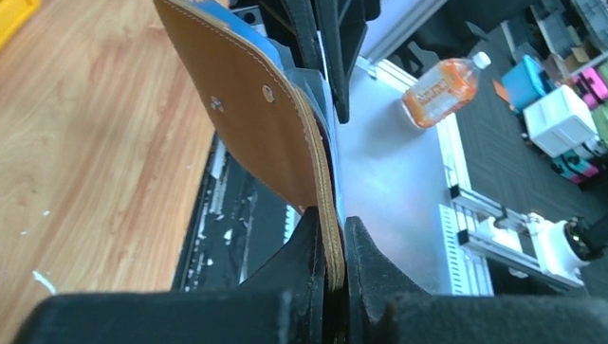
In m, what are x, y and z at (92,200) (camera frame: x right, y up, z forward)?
(-0.225, -0.030, 0.459)

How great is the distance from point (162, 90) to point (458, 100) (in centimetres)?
57.7

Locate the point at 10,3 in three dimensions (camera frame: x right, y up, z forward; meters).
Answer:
(-0.315, 0.183, 0.467)

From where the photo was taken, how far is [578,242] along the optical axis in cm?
87.0

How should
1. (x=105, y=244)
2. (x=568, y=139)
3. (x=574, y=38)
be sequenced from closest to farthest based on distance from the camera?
(x=105, y=244) < (x=568, y=139) < (x=574, y=38)

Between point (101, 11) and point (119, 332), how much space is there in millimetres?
652

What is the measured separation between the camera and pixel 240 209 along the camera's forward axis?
21.80 inches

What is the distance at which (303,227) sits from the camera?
12.0 centimetres

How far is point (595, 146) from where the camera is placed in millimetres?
3573

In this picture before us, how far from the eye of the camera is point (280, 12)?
18.1 cm

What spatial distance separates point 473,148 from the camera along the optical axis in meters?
2.956

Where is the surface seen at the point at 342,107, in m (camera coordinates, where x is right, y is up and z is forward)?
(0.015, 0.025, 0.156)

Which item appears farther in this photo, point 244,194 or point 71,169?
point 244,194

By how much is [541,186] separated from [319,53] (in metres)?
3.824

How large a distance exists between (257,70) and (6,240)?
1.264 ft

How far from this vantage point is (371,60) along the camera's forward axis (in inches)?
36.38

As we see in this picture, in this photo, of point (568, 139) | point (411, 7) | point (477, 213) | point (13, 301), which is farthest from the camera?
point (568, 139)

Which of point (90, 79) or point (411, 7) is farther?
point (411, 7)

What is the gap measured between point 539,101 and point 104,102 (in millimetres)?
4035

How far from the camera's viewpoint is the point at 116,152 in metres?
0.499

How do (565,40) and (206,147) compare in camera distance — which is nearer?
(206,147)

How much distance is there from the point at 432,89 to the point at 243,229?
527 mm

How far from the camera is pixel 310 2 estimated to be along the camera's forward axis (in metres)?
0.156
